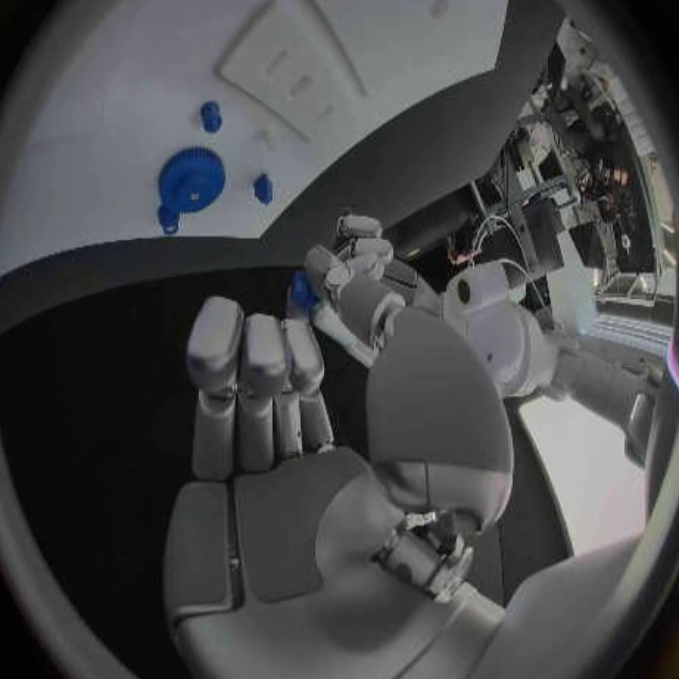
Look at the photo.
measured depth of the blue gear near (186, 178)	11.0 cm.
estimated depth of the spot at (307, 149)	17.4 cm.
Euclidean distance the spot at (307, 149) to the blue gear near (186, 178)	12.5 cm.
the spot at (357, 148) / the spot at (279, 212) distance	13.4 cm.
line length the spot at (214, 245) to the spot at (251, 181)	11.8 cm.
farther from camera (the spot at (243, 233) vs the spot at (435, 187))	The spot at (435, 187).
